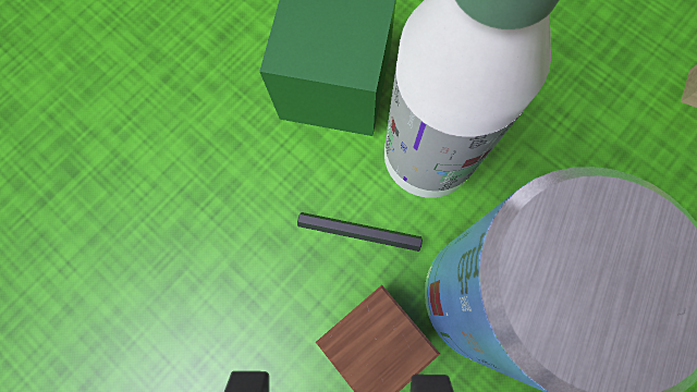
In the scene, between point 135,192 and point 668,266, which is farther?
point 135,192

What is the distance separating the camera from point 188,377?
235mm

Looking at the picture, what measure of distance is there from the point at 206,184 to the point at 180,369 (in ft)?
0.322

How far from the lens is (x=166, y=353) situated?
0.238 metres

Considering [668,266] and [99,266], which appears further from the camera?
[99,266]

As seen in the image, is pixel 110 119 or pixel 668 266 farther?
pixel 110 119

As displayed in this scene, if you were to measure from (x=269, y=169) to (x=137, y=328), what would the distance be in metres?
0.108

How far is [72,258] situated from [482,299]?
22.5 cm

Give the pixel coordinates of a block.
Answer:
(329, 61)

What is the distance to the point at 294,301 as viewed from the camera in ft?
0.797

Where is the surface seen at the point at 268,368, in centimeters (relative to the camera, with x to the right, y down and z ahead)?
(-4.1, 8.8, 23.5)

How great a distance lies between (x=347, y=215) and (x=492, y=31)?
0.145 metres

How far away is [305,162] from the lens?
261 millimetres

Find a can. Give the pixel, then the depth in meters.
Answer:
(575, 285), 0.122 meters

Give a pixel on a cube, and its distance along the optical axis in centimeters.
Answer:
(377, 345), 20.0 centimeters

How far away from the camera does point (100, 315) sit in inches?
9.59

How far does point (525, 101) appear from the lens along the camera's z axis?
5.92 inches

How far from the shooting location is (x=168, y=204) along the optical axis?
25.7 centimetres

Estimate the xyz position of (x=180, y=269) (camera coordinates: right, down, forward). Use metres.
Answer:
(-0.090, 0.040, 0.248)

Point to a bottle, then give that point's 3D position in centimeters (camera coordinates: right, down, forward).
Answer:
(462, 86), at (3.5, -3.4, 14.2)

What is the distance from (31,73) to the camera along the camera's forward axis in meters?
0.280
